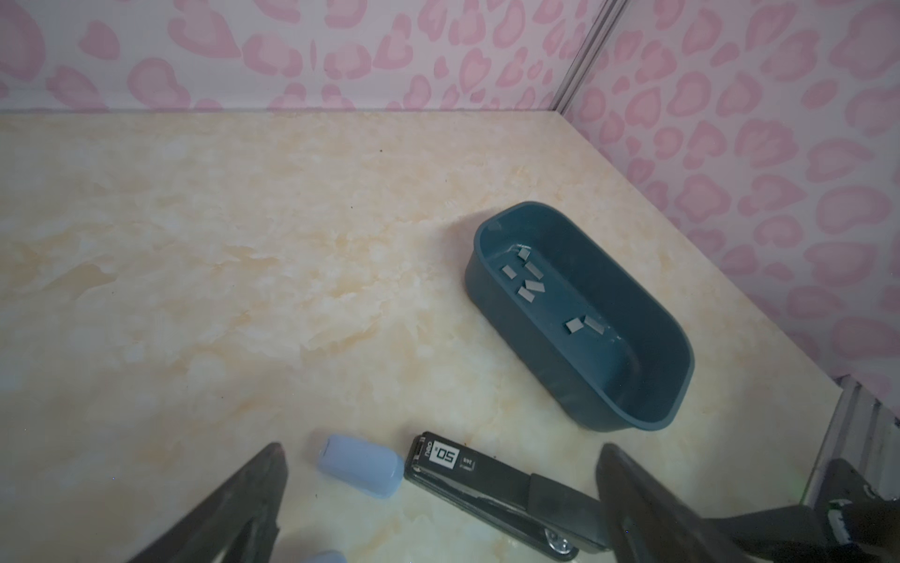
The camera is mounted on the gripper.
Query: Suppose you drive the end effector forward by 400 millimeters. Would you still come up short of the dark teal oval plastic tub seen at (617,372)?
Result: no
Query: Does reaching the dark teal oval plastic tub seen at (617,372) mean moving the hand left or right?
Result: From what I can see, right.
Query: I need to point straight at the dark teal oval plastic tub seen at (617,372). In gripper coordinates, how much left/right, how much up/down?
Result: It's 213 millimeters right and 166 millimeters down in the gripper's frame.
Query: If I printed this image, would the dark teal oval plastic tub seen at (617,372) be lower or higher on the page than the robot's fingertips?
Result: In the image, the dark teal oval plastic tub seen at (617,372) appears higher than the robot's fingertips.
